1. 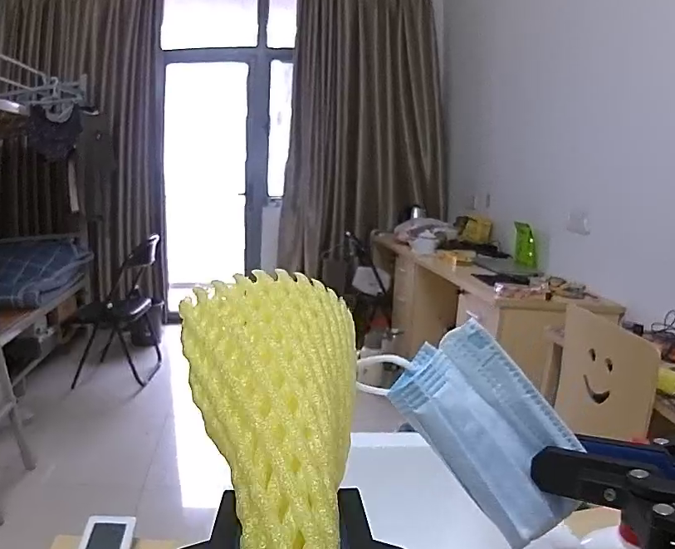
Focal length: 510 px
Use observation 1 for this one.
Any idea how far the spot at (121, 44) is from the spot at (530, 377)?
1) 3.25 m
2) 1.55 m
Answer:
1
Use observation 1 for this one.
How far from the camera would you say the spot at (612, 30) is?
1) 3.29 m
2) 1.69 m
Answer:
2
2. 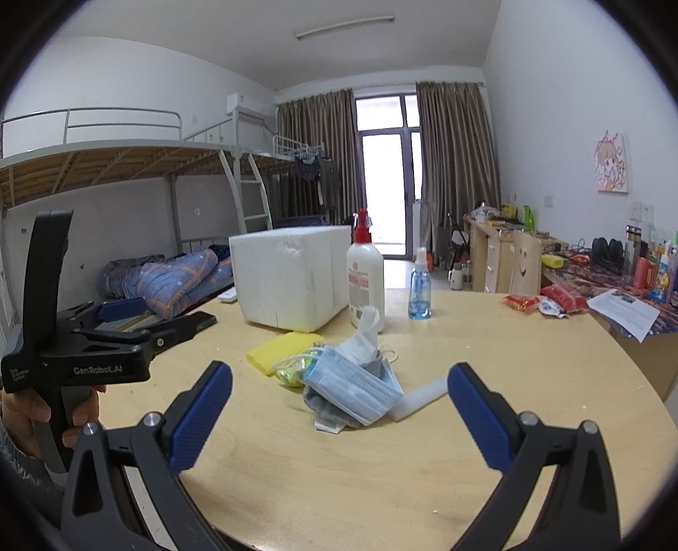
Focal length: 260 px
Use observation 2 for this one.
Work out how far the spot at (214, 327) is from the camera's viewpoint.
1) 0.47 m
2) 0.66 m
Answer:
1
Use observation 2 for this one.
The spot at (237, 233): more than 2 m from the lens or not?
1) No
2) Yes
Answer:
2
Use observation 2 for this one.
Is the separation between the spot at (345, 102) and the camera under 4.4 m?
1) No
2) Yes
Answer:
2
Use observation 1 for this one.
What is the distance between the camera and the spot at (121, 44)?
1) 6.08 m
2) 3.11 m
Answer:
2
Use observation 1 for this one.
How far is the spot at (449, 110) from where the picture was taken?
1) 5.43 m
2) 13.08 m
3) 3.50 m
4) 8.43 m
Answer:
3
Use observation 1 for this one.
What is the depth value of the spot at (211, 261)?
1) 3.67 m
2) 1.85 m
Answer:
1
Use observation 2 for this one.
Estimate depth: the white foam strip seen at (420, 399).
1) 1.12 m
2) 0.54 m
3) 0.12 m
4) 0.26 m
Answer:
4
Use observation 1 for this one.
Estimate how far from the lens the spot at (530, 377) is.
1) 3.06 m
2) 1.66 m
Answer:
2
